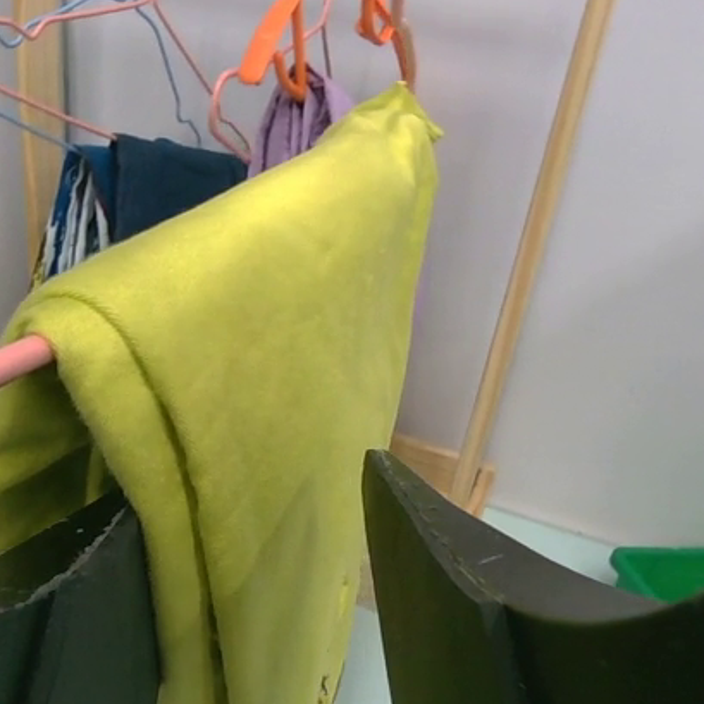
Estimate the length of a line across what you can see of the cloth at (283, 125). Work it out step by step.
Real size ≈ 6.7 cm
Edge pixels: (251, 157), (331, 81)
Size in the image = √((331 - 251)² + (157 - 81)²) = 110 px
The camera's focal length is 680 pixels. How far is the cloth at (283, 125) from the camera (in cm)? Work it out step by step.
Depth = focal length · real size / size in the image = 680 · 6.7 / 110 = 41.4 cm
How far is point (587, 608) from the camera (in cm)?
6.4
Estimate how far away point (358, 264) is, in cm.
18.1
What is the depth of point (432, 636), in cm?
8.6
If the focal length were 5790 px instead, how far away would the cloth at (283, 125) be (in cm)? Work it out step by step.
Depth = focal length · real size / size in the image = 5790 · 6.7 / 110 = 352.7 cm
